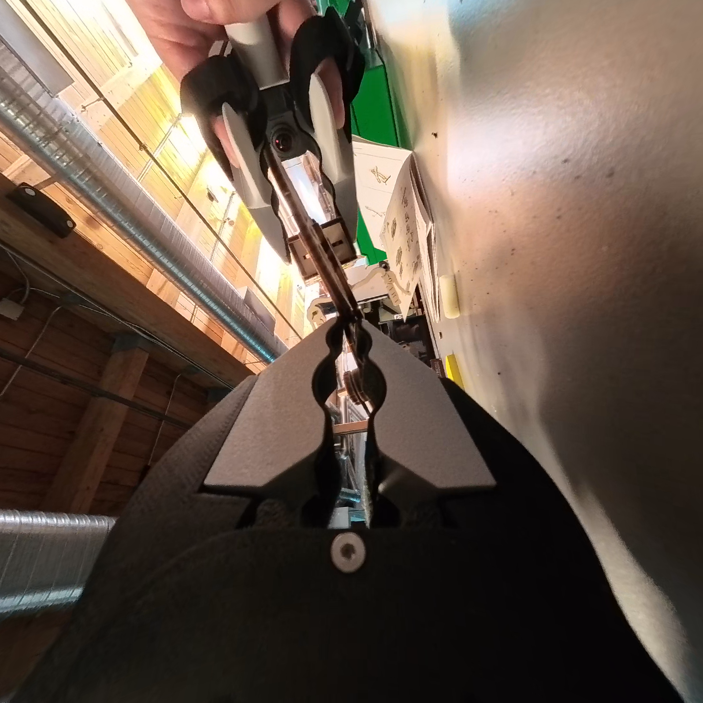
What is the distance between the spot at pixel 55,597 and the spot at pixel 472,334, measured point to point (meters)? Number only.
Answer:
2.57
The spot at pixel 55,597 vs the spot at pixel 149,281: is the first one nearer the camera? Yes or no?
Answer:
Yes.
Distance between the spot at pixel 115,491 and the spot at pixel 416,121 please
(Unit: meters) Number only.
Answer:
3.37
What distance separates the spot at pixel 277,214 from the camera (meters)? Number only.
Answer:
0.19
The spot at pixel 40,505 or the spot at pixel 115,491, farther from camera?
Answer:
spot at pixel 115,491
